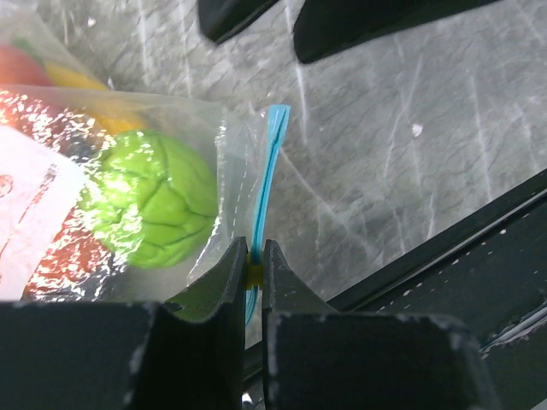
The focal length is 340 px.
What distance is the green round fruit at pixel [158, 209] from the camera at?
1. 28.1 centimetres
2. 14.6 centimetres
2
Give me the range from the camera to point [355, 92].
1. 45.6 centimetres
2. 23.9 centimetres
3. 86.9 centimetres
2
Estimate depth: point [454, 131].
1. 24.1 centimetres
2. 14.5 centimetres
1
Point [426, 177] is less than 18 centimetres from camera, true?
1. Yes
2. No
2
Checking: how far is point [193, 22] from my camera right now?
1. 23.7 centimetres
2. 41.9 centimetres
1
